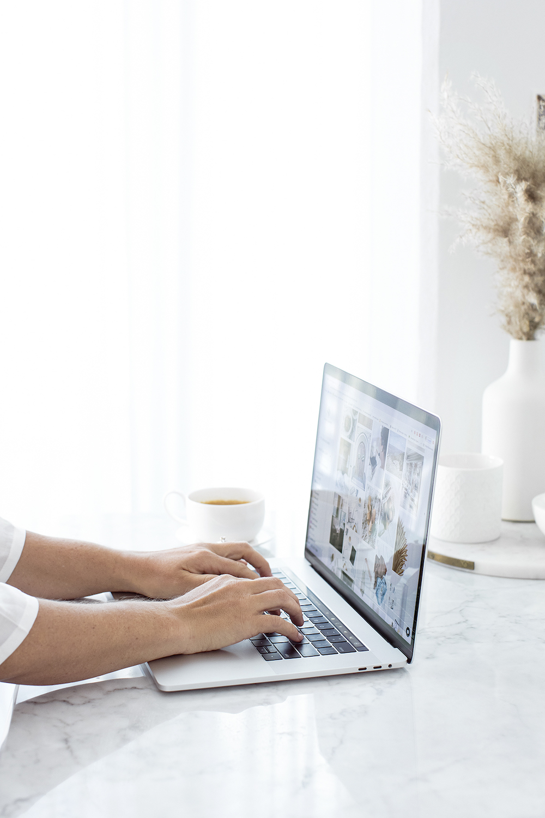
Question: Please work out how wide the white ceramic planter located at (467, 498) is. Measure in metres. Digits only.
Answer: 0.08

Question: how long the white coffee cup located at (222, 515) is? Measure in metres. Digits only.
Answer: 0.12

